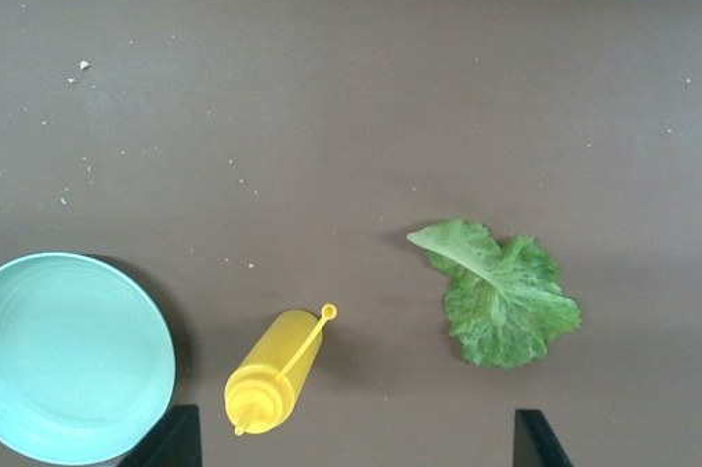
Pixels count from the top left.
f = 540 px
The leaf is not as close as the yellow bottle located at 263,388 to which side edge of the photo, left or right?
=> Left.
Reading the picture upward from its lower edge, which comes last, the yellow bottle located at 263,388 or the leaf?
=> The leaf.
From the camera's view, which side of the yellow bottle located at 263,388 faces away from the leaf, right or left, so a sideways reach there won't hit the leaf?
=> Left.
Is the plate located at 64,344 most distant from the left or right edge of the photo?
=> Right.
